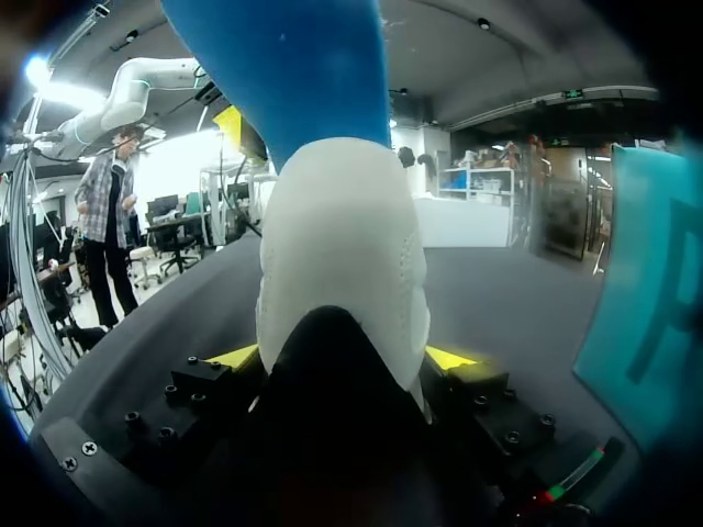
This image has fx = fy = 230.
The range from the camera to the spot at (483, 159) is 307.9 centimetres.
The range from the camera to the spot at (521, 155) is 232.1 centimetres.
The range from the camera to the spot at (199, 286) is 26.3 centimetres.
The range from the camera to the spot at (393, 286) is 7.6 centimetres.
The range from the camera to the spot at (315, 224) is 7.4 centimetres.
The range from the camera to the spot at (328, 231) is 7.4 centimetres.
